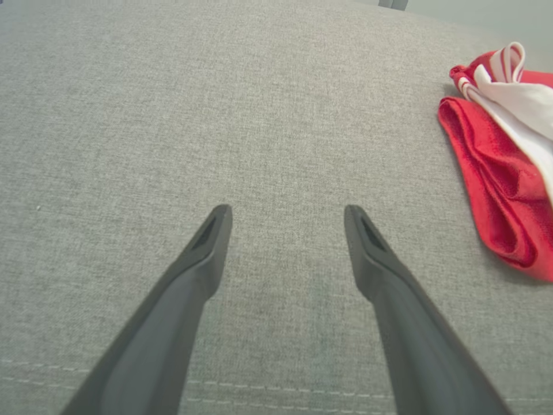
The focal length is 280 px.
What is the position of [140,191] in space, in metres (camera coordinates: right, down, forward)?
(-0.070, -0.008, 0.146)

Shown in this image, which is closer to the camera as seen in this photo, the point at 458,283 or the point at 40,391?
the point at 40,391

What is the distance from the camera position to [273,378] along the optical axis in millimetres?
115

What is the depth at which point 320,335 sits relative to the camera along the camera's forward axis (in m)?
0.124

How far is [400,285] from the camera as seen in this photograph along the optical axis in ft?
0.230

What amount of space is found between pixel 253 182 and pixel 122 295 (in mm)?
82

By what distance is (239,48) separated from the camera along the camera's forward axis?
226 mm

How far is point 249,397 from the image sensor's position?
11.2cm

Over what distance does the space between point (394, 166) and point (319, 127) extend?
0.053m

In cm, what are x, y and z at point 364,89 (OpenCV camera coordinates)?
(6.8, -9.0, 20.9)

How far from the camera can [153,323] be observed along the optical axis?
6.4 centimetres

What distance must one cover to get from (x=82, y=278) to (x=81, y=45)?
0.192 metres

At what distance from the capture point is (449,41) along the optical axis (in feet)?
0.949

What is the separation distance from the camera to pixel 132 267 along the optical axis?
12.9 cm

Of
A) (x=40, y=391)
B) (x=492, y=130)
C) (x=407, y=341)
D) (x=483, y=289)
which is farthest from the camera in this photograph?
(x=492, y=130)

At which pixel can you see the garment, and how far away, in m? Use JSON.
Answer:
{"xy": [544, 173], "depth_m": 0.143}

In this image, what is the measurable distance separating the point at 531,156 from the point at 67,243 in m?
0.243

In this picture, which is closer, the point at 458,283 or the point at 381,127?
the point at 458,283
